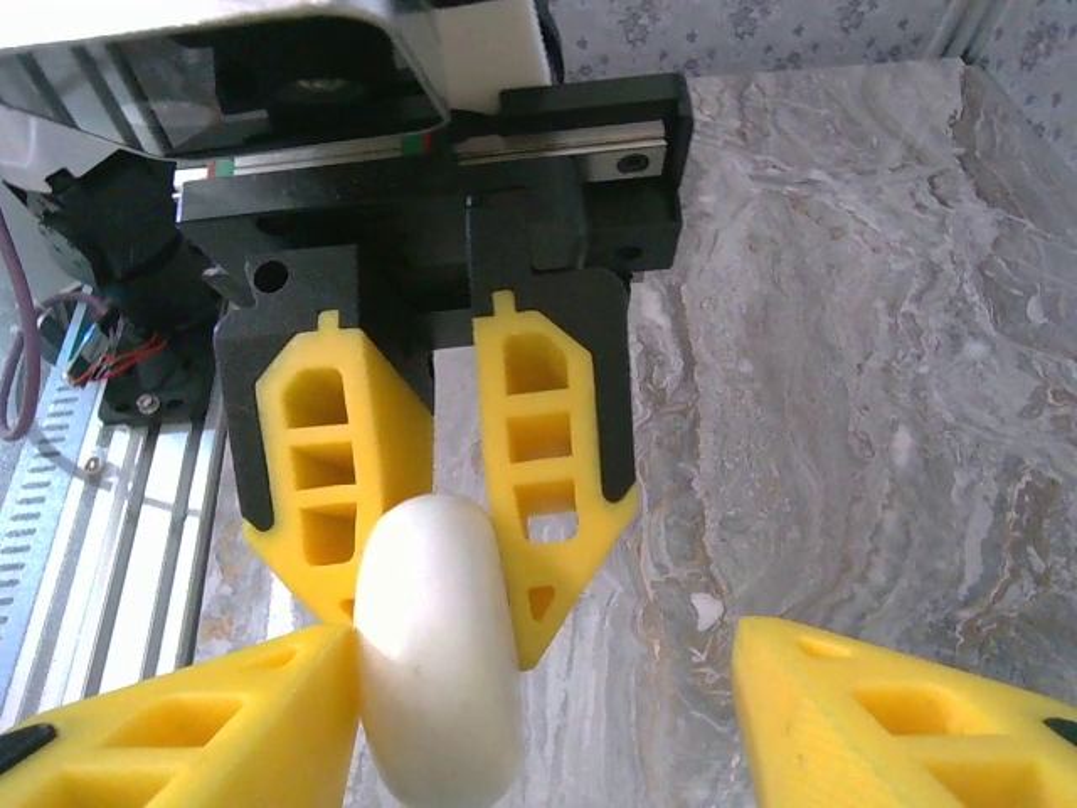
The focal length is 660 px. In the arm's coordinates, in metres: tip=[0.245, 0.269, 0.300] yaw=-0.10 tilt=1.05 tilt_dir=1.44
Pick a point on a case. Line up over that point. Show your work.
Case: pixel (433, 659)
Spot straight below the gripper: (547, 662)
Offset right in the image ≈ -0.016 m
Offset up in the image ≈ -0.004 m
Image right, in the arm's axes = (cos(yaw), sin(yaw)) = (cos(-0.10), sin(-0.10)) = (0.995, -0.100)
Image up, in the arm's axes = (-sin(yaw), cos(yaw)) = (0.100, 0.995)
Move = offset right × image right + offset up × image up = -0.016 × (0.995, -0.100) + (-0.004) × (0.100, 0.995) = (-0.016, -0.002) m
Target = tip + move = (0.245, 0.269) + (-0.016, -0.002) = (0.229, 0.267) m
Distance to move = √((-0.016)² + (-0.002)²) = 0.016 m
Lined up to begin with (within 0.02 m)? 0.016 < 0.02, so yes
